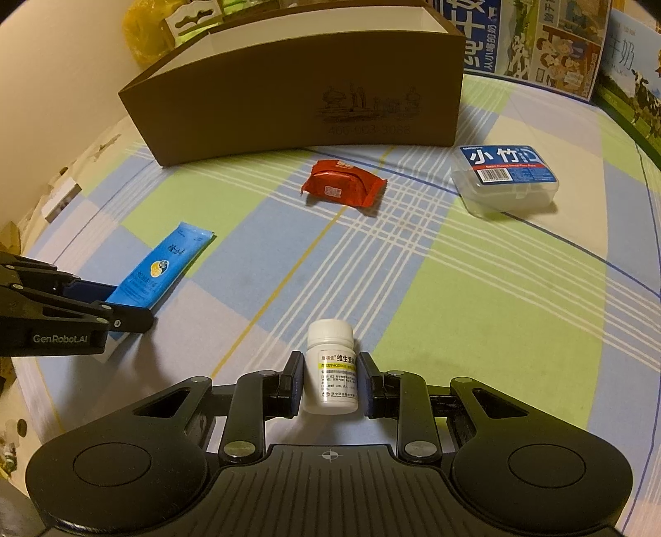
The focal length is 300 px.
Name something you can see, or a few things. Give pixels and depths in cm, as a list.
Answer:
- red snack packet [342,184]: 23.5 cm
- open brown cardboard box [288,95]: 24.0 cm
- small white pill bottle [330,371]: 12.9 cm
- tube [165,264]: 22.7 cm
- blue label [503,177]: 19.8 cm

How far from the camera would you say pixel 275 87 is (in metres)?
0.233

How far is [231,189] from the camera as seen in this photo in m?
0.279

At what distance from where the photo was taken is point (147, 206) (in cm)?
29.0

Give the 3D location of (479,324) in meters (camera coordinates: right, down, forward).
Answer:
(0.093, 0.025, 0.178)

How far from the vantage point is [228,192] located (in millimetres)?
277

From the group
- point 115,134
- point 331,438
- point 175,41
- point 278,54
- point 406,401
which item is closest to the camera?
point 406,401

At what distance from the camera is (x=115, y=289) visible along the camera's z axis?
20.8 centimetres

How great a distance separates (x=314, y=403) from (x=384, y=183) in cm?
19.6

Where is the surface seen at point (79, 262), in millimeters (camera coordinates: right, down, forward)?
(-282, -26, 262)

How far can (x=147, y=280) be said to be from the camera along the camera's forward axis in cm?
21.7

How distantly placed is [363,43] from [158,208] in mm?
253

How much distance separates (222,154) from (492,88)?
1.261 ft

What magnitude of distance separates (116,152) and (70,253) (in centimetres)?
112.8

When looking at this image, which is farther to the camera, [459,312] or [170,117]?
[170,117]

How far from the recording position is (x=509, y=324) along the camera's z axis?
17.4 centimetres

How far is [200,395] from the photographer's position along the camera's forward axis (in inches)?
3.13

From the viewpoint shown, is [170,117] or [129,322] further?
[170,117]
